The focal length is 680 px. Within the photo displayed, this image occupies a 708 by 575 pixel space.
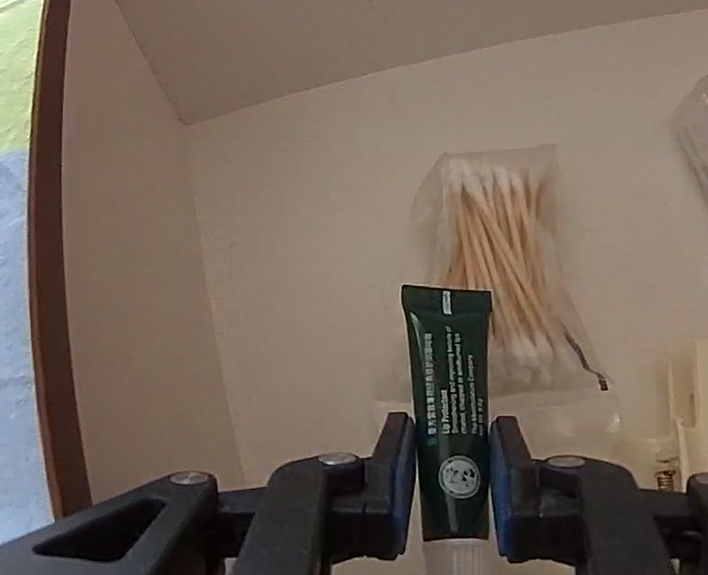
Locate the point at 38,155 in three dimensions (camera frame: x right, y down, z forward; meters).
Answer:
(-0.065, -0.026, 0.128)

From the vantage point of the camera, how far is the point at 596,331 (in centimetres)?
21.4

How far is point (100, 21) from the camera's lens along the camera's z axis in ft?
0.572

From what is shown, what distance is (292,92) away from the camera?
0.259 m

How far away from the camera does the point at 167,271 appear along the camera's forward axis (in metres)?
0.194

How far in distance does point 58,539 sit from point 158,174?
147mm

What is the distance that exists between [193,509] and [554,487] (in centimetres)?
5.6

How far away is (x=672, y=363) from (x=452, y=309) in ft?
0.296

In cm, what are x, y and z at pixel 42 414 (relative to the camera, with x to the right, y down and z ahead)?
(-5.4, 2.2, 10.7)

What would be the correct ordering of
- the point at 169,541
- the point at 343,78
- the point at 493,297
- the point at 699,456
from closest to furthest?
the point at 169,541
the point at 699,456
the point at 493,297
the point at 343,78

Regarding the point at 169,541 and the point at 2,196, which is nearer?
the point at 169,541

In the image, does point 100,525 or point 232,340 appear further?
point 232,340

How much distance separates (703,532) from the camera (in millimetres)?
80

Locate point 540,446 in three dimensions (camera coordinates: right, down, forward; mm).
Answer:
(55, 49, 197)

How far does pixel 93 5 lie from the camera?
16.9cm

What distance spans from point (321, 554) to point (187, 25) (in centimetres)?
18.5

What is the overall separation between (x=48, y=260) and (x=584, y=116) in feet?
0.656

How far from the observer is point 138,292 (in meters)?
0.163

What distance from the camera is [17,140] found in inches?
10.82

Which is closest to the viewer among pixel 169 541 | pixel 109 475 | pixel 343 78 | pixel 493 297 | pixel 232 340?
pixel 169 541

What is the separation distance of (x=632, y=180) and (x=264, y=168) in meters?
0.136

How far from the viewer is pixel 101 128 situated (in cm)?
16.3

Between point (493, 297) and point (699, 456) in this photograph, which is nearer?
point (699, 456)
